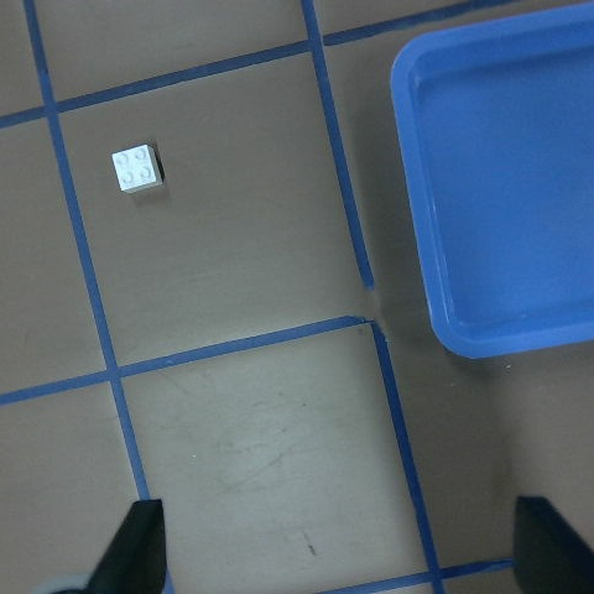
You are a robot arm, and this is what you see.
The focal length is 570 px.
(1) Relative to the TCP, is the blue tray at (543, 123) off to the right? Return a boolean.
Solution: True
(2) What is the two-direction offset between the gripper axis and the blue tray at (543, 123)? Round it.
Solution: Shift 19 centimetres to the right and 17 centimetres up.
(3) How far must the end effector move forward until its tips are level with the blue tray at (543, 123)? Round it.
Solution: Roughly 35 centimetres ahead of the tips.
